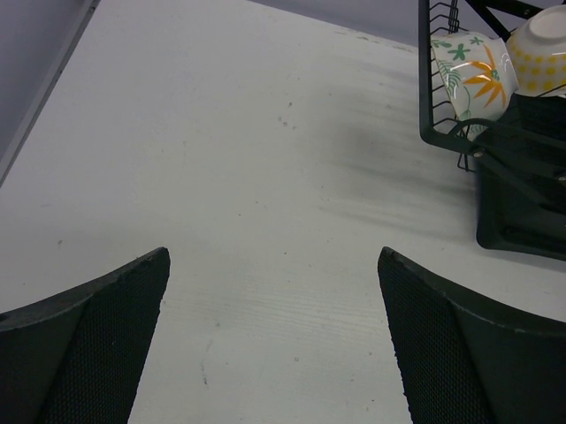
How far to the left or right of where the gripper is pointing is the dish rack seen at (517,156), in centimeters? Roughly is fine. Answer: right by 22
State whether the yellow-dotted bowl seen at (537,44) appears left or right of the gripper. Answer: right
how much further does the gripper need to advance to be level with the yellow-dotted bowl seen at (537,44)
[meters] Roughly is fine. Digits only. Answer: 0.32
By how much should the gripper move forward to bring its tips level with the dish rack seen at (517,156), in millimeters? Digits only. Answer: 171
